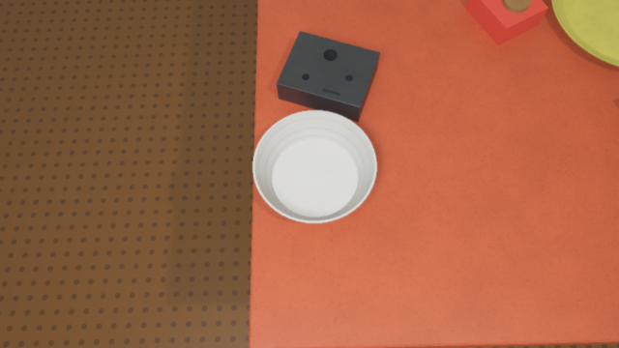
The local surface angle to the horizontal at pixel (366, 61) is 0 deg.
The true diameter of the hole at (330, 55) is 0.7 in.
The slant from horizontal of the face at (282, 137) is 65 deg.
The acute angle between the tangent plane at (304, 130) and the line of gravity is 26 deg.
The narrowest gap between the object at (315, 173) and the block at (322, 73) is 0.8 in.
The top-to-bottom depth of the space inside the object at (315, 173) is 1.4 in.
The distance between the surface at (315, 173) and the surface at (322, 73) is 5.0 in.
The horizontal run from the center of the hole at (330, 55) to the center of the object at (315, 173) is 6.1 in.
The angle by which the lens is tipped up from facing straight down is 24 deg.
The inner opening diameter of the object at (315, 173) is 5.4 in.
